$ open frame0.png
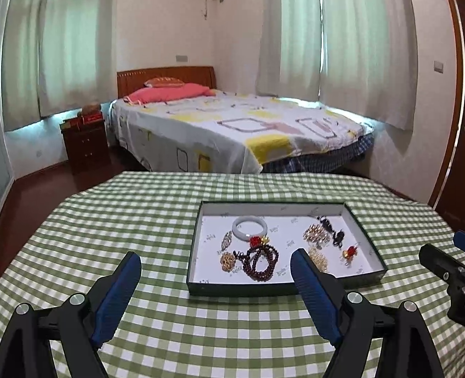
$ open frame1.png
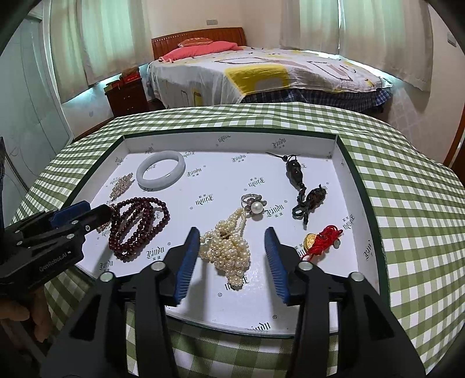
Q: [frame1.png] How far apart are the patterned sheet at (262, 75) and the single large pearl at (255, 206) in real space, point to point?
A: ~462 mm
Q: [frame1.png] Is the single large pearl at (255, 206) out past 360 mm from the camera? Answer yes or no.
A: no
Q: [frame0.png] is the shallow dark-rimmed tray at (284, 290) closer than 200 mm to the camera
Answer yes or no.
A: no
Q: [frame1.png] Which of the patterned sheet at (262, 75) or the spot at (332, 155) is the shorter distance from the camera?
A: The spot at (332, 155), by the look of it.
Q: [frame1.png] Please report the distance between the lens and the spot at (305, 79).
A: Depth: 526 mm.
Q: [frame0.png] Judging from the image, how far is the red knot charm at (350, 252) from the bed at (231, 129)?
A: 649 mm
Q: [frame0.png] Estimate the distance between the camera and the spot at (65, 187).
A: Maybe 1545 mm.
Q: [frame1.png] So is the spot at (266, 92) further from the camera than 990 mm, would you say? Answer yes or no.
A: no
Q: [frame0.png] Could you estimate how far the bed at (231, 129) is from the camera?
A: Approximately 849 mm.
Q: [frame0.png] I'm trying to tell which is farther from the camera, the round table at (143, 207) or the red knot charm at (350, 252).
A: The round table is the more distant one.
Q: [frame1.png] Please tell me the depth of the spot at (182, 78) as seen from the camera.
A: Roughly 682 mm from the viewpoint.
